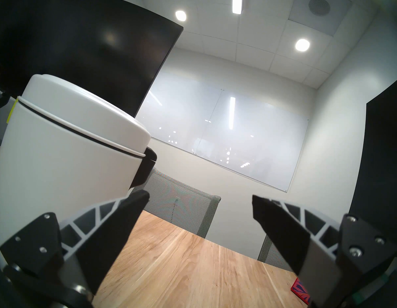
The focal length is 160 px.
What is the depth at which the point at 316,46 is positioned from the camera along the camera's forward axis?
5.535ft

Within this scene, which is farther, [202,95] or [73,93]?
[202,95]

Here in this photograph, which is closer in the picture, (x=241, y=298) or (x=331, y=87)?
(x=241, y=298)

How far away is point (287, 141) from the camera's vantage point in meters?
2.302

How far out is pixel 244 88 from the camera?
2570 millimetres

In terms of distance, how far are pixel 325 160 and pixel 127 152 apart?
192.1 centimetres

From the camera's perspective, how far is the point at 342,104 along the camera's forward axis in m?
1.451

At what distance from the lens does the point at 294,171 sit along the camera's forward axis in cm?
220.8

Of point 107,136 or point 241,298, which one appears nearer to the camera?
point 107,136

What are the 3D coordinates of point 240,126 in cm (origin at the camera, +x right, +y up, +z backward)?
(64.3, 43.3, -245.7)

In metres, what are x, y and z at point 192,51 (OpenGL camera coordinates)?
(-0.114, 1.951, -2.877)

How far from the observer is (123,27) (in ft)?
1.121

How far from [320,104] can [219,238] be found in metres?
2.385

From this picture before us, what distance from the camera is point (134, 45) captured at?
35.1 centimetres

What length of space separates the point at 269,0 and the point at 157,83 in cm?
213.4

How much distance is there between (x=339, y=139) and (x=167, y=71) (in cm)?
281.8

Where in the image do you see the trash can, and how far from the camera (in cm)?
(59, 152), 11.6 cm

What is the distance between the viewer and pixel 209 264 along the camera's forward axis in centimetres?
45.8
